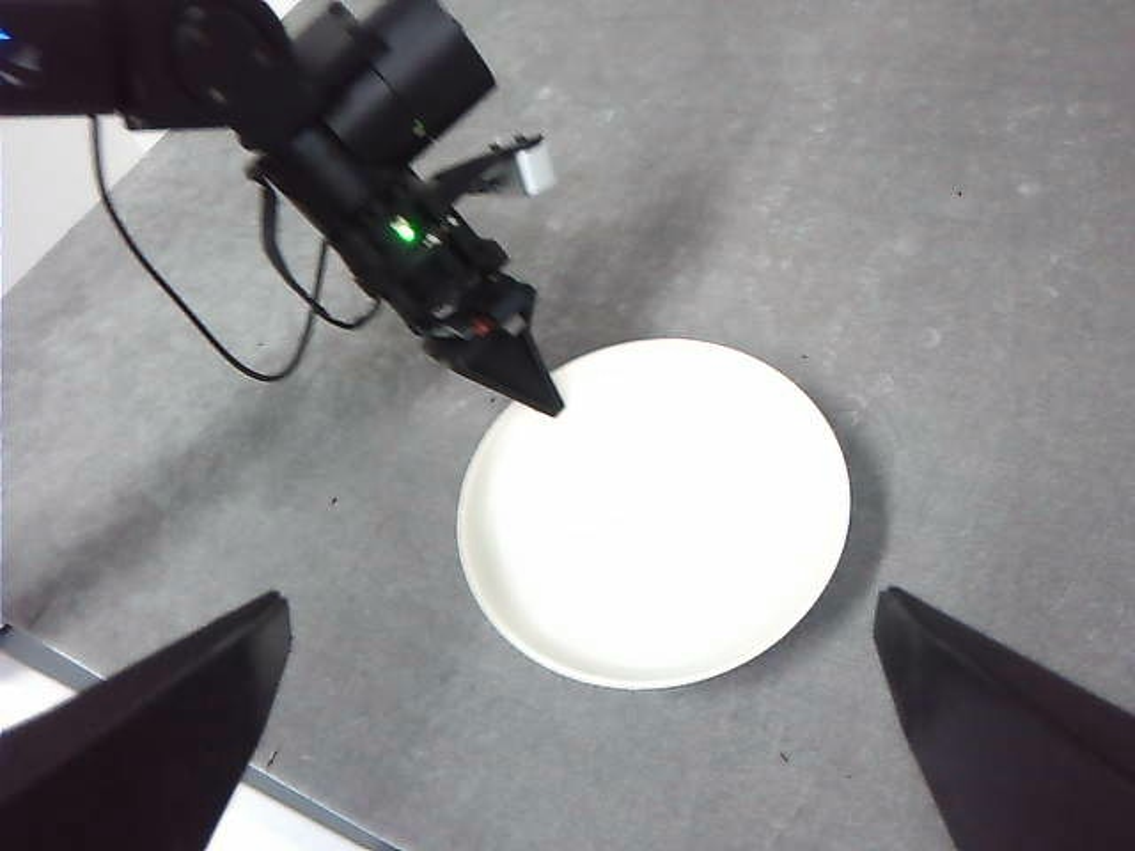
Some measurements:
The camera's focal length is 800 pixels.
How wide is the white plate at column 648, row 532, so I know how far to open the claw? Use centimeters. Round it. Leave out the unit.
20
